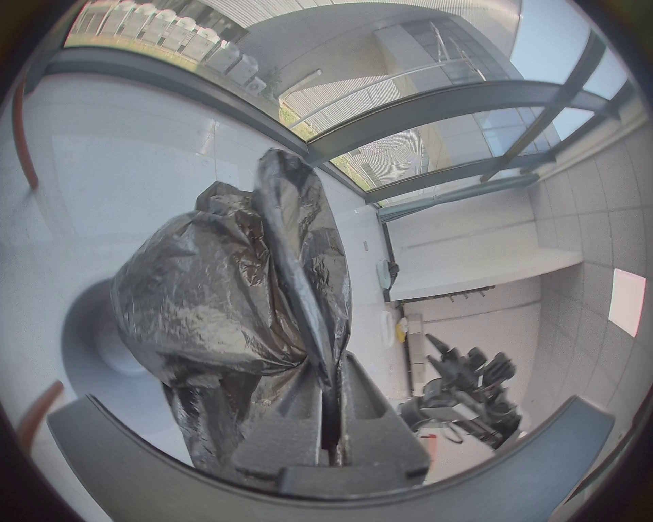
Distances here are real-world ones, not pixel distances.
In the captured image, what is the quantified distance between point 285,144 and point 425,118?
73.6 cm

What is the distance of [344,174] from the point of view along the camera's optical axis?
147.0 cm

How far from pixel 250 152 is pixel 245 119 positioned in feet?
0.529

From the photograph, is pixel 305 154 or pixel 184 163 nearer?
pixel 184 163

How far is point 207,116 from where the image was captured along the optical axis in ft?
1.553

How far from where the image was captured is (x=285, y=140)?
0.822 meters

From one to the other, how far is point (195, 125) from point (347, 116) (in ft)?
2.399

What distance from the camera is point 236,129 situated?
591 mm

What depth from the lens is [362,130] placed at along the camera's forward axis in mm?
768

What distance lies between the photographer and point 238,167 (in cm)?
60.2

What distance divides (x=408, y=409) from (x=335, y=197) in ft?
4.489

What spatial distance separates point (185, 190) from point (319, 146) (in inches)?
29.30

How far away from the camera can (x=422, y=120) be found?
2.114 feet

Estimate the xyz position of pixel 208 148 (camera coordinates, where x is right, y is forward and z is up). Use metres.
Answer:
(-0.410, 0.490, 0.399)

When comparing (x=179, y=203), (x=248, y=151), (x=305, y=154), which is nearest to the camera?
(x=179, y=203)

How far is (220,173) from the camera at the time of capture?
532mm

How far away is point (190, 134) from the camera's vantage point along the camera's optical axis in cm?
42.9

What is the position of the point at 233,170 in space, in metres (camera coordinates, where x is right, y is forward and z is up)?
(-0.344, 0.581, 0.344)

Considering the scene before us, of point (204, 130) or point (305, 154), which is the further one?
point (305, 154)

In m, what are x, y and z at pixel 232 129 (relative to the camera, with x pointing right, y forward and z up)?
(-0.379, 0.573, 0.540)

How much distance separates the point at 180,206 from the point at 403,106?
40.58 inches

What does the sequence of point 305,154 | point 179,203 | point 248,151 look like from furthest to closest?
point 305,154, point 248,151, point 179,203
